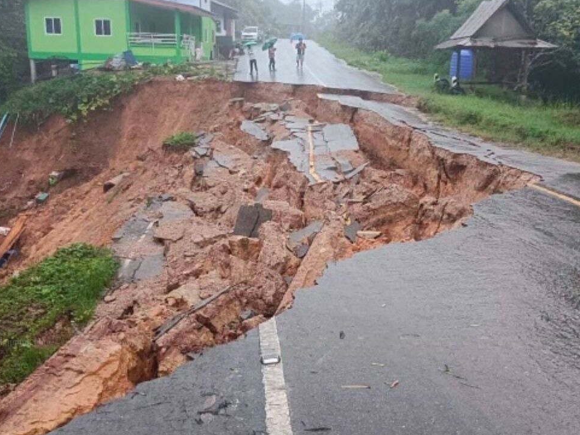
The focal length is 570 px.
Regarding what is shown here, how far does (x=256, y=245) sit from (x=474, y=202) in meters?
3.65

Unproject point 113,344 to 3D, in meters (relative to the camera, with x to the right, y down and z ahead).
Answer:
(-1.61, 1.15, 5.14)

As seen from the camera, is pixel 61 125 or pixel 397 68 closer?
pixel 61 125

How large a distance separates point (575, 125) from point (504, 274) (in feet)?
31.3

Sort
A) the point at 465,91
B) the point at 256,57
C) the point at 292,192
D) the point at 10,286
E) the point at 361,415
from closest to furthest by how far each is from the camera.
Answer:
the point at 361,415 < the point at 10,286 < the point at 292,192 < the point at 465,91 < the point at 256,57

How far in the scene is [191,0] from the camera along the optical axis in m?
36.6

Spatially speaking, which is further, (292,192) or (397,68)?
(397,68)

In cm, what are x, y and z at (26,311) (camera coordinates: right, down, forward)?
(-362, 130, 773)

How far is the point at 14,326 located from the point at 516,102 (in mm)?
16675

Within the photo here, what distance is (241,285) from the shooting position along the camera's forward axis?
21.9 feet

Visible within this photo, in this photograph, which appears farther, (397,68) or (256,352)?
(397,68)

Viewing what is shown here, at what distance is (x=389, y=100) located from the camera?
1867 centimetres

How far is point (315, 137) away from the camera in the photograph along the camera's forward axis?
14906 millimetres

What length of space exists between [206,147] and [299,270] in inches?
415

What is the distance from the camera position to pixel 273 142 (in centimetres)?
1528

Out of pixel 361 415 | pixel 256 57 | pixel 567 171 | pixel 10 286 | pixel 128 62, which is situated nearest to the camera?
pixel 361 415

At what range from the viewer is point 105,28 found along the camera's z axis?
1058 inches

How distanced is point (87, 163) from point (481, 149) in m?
15.3

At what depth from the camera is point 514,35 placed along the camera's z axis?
1987cm

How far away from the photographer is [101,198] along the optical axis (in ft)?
57.1

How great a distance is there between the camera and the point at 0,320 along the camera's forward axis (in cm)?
746

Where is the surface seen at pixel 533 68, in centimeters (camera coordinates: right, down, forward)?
(904, -555, 2159)

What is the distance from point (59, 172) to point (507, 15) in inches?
667
